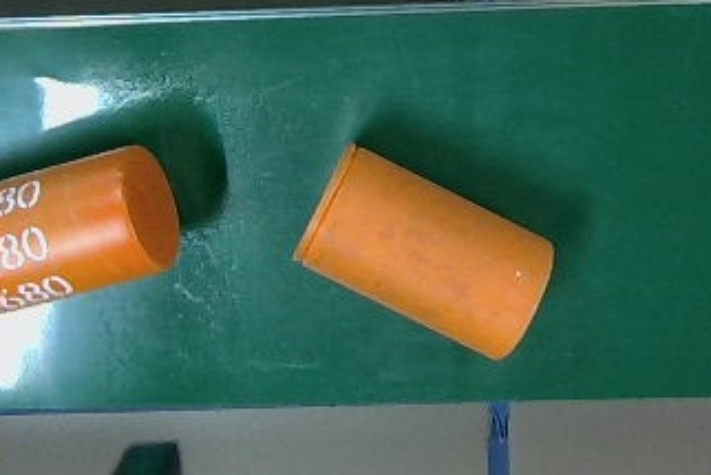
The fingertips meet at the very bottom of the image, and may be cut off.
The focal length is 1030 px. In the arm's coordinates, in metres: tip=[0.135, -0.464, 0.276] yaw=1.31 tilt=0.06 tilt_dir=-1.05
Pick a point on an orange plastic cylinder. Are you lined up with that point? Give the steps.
Orange plastic cylinder: pixel (71, 228)
Spot straight below the gripper: (471, 160)
Offset right in the picture ≈ -0.136 m
Offset up in the picture ≈ -0.015 m
Picture right, in the arm's axes = (cos(yaw), sin(yaw)) = (cos(1.31), sin(1.31)) = (0.258, 0.966)
Picture up, in the arm's axes = (-sin(yaw), cos(yaw)) = (-0.966, 0.258)
Move = offset right * picture right + offset up * picture up = -0.136 * (0.258, 0.966) + (-0.015) * (-0.966, 0.258) = (-0.021, -0.135) m
Goal = tip + move = (0.135, -0.464) + (-0.021, -0.135) = (0.114, -0.599) m
Length of the move = sqrt((-0.021)^2 + (-0.135)^2) = 0.137 m
Lined up (within 0.02 m)? 0.137 >= 0.02, so no
